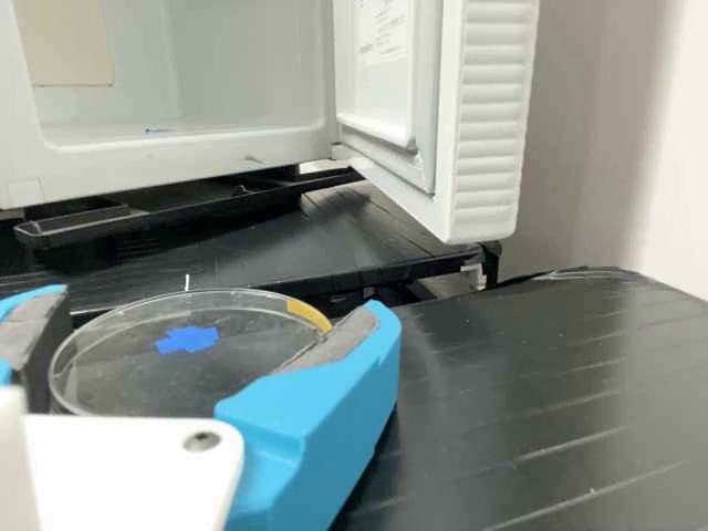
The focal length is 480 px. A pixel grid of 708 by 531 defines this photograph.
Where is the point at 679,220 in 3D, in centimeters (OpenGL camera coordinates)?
(16.9, 2.4, -25.7)

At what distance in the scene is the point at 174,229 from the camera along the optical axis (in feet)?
1.302

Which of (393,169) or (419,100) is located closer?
(419,100)

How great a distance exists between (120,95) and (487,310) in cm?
58.0

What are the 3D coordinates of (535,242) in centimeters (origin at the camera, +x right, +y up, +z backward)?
(13.5, 1.7, -36.8)

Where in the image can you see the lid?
(189, 340)

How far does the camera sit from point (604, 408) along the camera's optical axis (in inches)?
6.02

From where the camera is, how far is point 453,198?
0.731ft

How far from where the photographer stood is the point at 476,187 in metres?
0.223

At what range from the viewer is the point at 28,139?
31.0cm

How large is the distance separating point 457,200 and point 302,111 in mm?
339

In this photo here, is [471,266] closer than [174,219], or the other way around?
[471,266]

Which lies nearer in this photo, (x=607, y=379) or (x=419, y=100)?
(x=607, y=379)

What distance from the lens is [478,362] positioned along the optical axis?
0.586ft

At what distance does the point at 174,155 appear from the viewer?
388mm

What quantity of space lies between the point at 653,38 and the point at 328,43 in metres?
0.299

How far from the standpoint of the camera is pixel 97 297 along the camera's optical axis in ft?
0.923

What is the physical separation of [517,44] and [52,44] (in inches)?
22.16
